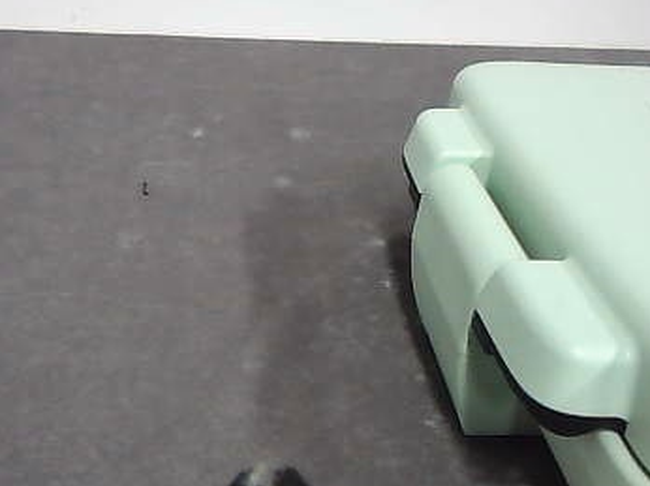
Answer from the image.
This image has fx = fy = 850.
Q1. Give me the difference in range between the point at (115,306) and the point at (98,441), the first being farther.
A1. It's 7.1 cm farther away.

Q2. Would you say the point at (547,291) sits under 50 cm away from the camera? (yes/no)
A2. yes

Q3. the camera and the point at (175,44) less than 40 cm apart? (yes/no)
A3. no

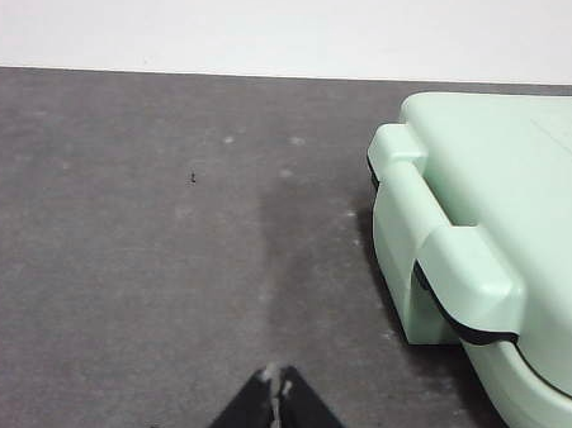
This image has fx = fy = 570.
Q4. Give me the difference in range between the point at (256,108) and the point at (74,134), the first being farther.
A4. It's 8.8 cm farther away.

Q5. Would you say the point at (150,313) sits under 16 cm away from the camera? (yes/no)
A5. no

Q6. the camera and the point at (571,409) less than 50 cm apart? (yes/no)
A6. yes

